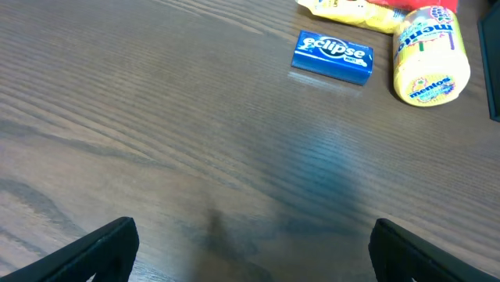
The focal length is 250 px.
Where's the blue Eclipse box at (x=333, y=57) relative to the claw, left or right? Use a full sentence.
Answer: The side of the gripper that the blue Eclipse box at (x=333, y=57) is on is the right.
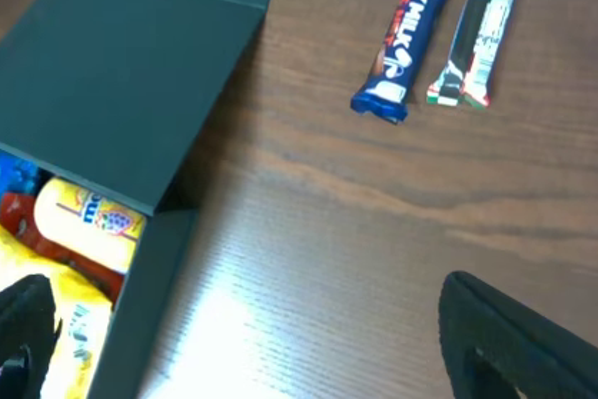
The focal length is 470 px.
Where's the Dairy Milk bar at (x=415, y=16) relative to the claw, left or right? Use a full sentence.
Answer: The side of the gripper that the Dairy Milk bar at (x=415, y=16) is on is the right.
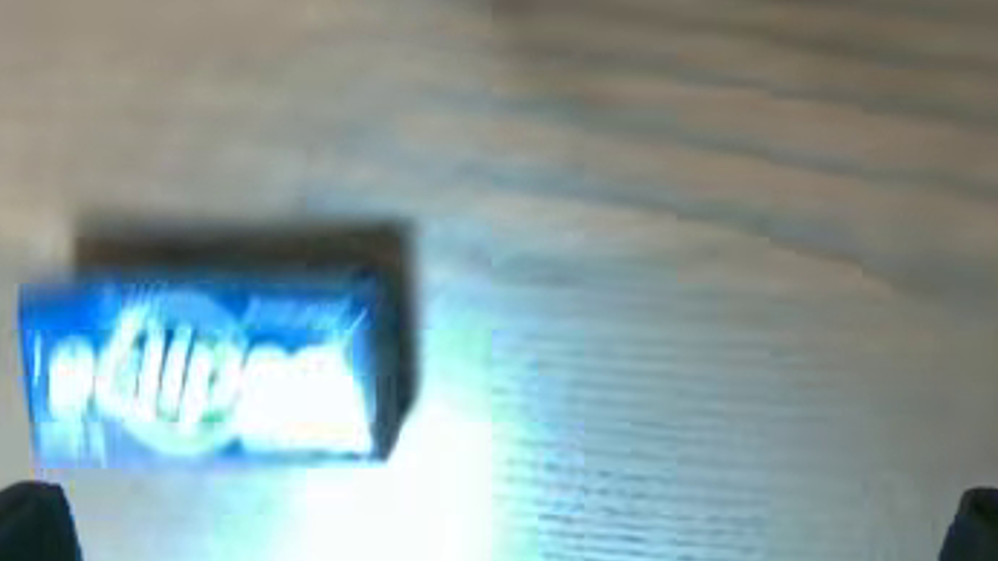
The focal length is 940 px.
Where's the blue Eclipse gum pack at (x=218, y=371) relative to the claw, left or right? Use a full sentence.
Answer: The side of the gripper that the blue Eclipse gum pack at (x=218, y=371) is on is the left.
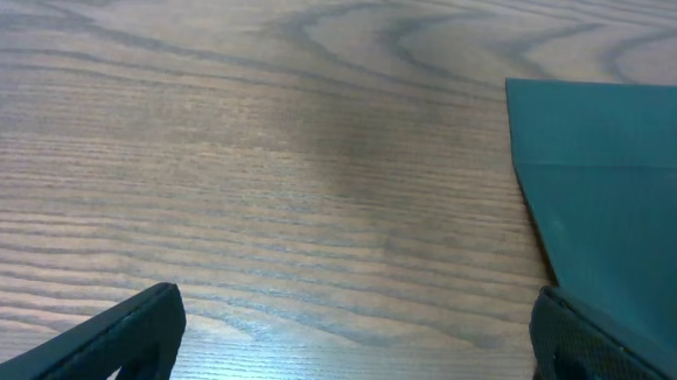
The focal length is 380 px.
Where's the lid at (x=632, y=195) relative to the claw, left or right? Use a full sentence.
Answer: The side of the gripper that the lid at (x=632, y=195) is on is the right.
